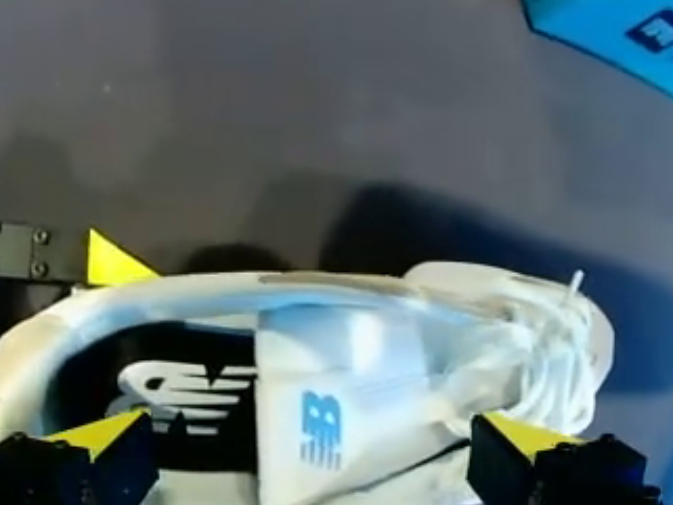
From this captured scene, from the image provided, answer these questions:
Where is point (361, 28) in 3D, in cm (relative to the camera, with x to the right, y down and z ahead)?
(1.7, -13.8, 24.8)

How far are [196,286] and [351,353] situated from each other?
49 mm

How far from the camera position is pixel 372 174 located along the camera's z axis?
9.30 inches

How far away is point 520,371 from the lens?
0.499 ft

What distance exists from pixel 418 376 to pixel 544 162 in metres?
0.21

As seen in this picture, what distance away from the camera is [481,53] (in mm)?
276

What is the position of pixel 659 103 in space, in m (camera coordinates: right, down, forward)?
(0.343, -0.157, 0.356)

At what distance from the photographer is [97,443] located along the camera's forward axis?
0.08 meters

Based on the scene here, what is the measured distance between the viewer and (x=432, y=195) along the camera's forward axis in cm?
24.7

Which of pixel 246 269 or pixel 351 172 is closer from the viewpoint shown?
pixel 246 269

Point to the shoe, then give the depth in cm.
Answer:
[149,390], 15.1 cm

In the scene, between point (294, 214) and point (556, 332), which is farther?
point (294, 214)

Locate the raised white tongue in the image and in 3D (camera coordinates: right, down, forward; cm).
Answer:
(319,418), at (-0.5, 4.8, 12.1)

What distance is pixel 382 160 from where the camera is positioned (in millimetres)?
239

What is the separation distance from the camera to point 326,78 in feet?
0.77

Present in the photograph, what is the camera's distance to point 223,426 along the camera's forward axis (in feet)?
0.52

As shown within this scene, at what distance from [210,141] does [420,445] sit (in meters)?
0.17

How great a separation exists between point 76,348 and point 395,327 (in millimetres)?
93
